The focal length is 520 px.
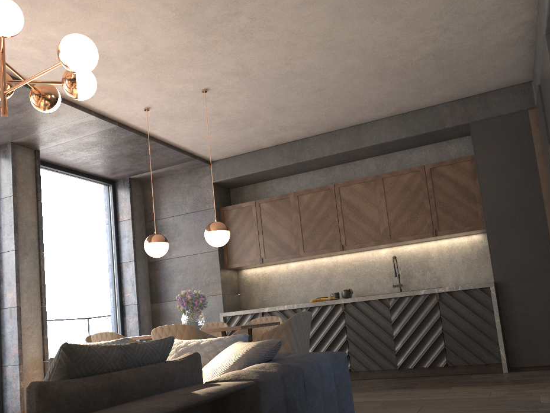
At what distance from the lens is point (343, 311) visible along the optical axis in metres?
6.15

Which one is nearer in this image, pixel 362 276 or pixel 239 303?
pixel 362 276

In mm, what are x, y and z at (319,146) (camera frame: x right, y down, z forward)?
(563, -760, 6711)

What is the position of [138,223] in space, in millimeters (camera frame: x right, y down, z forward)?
(-1966, 251, 7569)

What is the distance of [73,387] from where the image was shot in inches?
56.5

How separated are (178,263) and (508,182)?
4.37 metres

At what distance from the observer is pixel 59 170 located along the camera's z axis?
6.73 meters

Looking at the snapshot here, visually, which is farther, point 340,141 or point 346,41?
point 340,141

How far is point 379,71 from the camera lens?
5.19 metres

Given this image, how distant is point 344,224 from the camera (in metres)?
6.56

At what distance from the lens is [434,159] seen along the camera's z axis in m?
6.56

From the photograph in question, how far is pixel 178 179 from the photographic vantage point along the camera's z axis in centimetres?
756

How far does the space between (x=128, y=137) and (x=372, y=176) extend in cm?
293

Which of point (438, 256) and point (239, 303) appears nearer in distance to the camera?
point (438, 256)

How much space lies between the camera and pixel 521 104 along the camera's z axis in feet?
18.9

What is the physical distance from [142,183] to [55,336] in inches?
102

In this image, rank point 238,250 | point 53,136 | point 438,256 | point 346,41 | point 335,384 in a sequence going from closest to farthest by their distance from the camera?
1. point 335,384
2. point 346,41
3. point 53,136
4. point 438,256
5. point 238,250

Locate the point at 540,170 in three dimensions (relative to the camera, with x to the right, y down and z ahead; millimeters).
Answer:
(2812, -379, 5564)

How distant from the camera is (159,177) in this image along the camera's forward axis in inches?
302

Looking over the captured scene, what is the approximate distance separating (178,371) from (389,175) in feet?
16.3

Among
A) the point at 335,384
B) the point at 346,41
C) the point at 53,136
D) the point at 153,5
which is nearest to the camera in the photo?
the point at 335,384

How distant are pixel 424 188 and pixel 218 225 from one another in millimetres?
2709

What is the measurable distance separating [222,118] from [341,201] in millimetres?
1840
